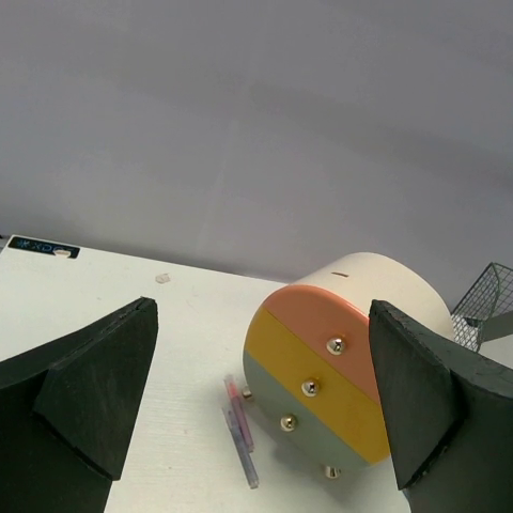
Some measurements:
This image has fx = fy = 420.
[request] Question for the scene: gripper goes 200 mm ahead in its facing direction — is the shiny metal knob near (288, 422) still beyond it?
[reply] no
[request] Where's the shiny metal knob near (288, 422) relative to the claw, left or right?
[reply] right
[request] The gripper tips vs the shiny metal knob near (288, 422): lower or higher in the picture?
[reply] higher
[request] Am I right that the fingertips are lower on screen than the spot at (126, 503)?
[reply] no
